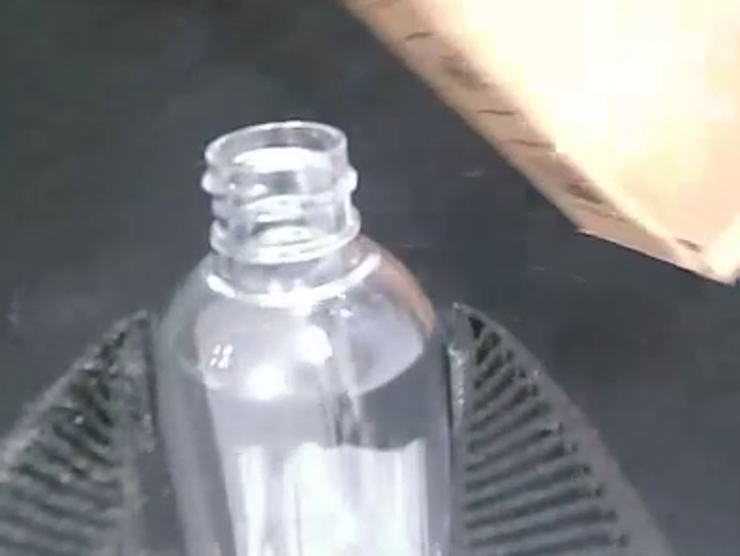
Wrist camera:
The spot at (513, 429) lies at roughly 10.5 centimetres from the camera.
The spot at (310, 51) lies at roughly 19.2 centimetres from the camera.
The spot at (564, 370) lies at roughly 21.7 centimetres from the camera.
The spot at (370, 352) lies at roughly 11.3 centimetres from the camera.
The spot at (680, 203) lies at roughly 18.1 centimetres from the camera.
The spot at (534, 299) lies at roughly 21.2 centimetres from the camera.
